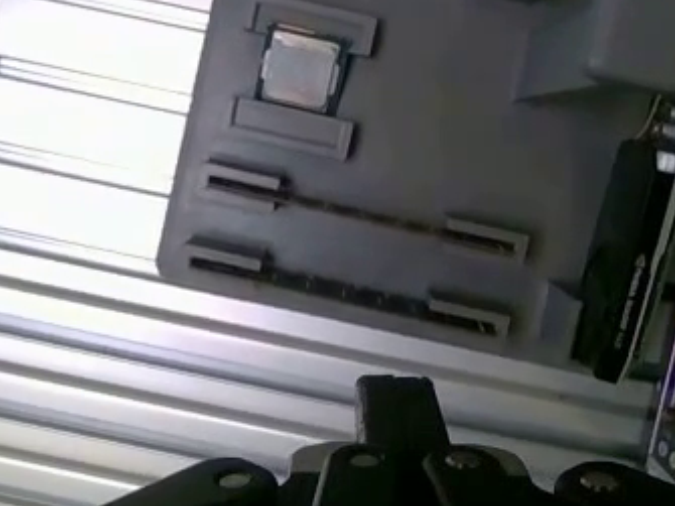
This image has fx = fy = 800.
If y counts upward from the bottom of the image, does max(y of the expansion card at (637, 261), y of the small square chip at (299, 67)) equal the y of the expansion card at (637, 261)?
no
A hand sweeping in sideways from the left side of the frame would come level with which one first, the small square chip at (299, 67) or the expansion card at (637, 261)?
the small square chip
Using pixel coordinates with the origin at the top-left corner, does the small square chip at (299, 67) have a smaller x value than the expansion card at (637, 261)?
yes
